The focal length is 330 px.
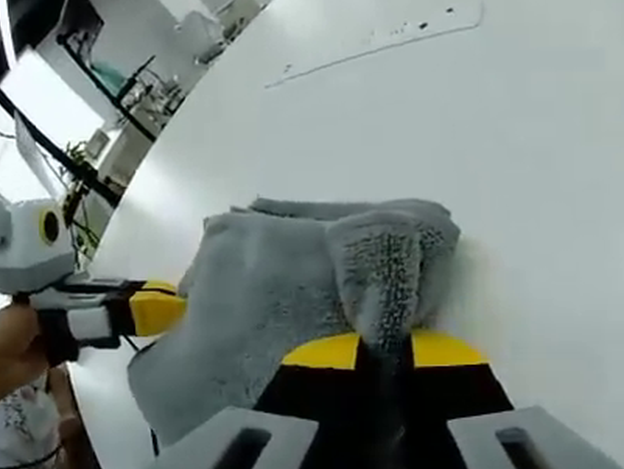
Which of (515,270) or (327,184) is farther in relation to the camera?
(327,184)

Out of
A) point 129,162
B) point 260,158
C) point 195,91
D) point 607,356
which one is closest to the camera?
point 607,356

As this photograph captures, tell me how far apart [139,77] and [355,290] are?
200.7cm

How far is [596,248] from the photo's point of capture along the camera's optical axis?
10.3cm

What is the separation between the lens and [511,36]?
0.188 metres

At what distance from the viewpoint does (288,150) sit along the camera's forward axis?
0.296m

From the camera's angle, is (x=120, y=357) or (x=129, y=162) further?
(x=129, y=162)

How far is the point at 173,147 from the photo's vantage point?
0.585 metres

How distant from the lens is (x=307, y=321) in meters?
0.139

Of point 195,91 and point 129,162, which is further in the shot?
point 129,162

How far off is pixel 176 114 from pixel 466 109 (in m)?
0.749

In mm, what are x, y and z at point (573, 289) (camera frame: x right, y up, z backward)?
(106, -27, -105)

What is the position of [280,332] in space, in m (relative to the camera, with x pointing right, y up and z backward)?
(-0.015, -0.044, -0.144)

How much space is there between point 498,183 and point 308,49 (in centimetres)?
36.4

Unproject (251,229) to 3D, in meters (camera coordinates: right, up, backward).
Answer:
(-0.034, 0.002, -0.181)

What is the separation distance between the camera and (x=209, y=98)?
0.607 m

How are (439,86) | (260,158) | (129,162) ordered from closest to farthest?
(439,86) < (260,158) < (129,162)

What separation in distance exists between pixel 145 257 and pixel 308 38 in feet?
1.299

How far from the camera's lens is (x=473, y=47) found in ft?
0.684

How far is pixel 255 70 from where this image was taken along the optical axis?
505 millimetres

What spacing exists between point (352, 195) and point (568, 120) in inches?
5.67

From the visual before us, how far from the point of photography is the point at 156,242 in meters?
0.406

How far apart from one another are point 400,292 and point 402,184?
0.094m
